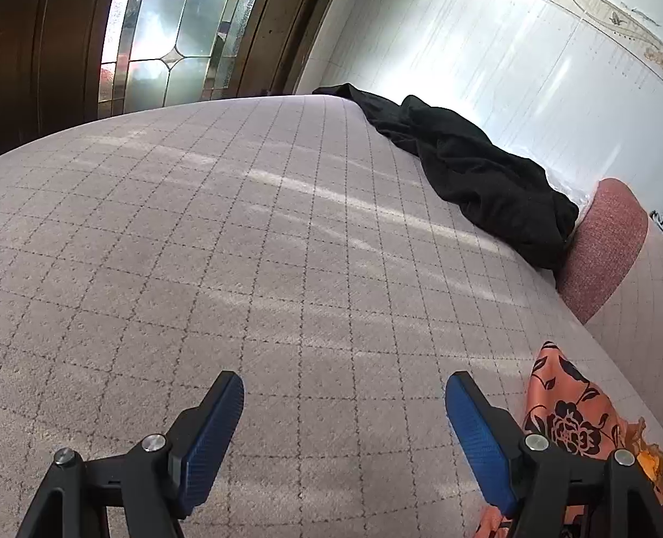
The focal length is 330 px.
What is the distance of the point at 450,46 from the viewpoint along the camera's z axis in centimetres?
66.8

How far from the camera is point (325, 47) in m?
0.850

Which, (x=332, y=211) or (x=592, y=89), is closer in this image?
(x=332, y=211)

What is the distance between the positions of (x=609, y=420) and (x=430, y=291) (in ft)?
0.751

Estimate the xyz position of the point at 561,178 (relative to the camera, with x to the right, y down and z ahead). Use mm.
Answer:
(527, -218, 614)

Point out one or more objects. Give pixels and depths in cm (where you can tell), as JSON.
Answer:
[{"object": "pink bolster", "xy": [603, 246], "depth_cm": 39.5}, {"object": "bare cover", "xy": [180, 269], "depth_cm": 19.9}, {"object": "black garment", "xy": [479, 176], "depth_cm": 39.7}, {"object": "stained-glass door", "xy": [180, 7]}]

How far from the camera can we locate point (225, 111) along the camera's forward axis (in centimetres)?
39.4

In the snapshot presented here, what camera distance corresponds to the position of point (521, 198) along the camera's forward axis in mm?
380

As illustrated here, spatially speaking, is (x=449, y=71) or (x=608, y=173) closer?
(x=608, y=173)

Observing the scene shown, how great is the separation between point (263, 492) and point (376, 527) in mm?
61

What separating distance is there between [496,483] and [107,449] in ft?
0.502

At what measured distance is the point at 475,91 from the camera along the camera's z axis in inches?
26.86

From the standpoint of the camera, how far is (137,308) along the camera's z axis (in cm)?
16.7

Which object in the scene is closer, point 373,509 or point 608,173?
point 373,509

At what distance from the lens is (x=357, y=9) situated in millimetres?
770

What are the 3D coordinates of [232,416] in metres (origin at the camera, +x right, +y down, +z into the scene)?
(-0.031, 0.045, 0.093)

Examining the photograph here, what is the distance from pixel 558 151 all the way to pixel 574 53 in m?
0.255

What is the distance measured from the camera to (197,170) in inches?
11.07
